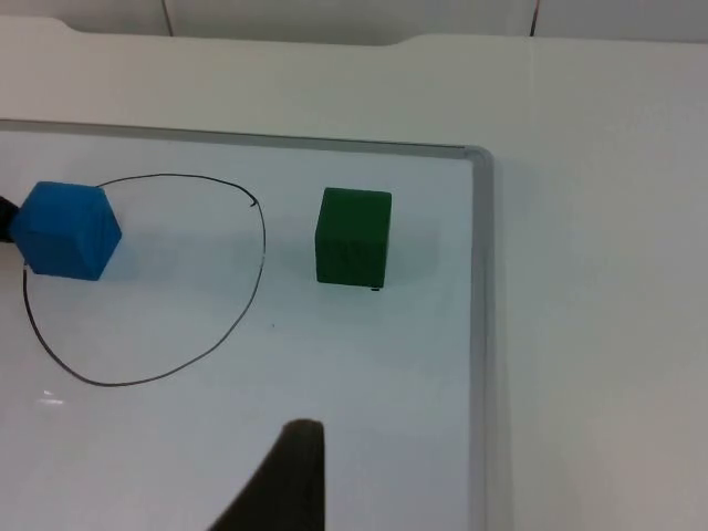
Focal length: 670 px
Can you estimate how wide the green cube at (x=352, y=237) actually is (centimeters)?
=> 5
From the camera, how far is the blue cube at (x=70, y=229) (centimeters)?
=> 45
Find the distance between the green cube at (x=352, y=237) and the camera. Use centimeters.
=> 45
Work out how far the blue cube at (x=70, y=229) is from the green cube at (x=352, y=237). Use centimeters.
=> 19
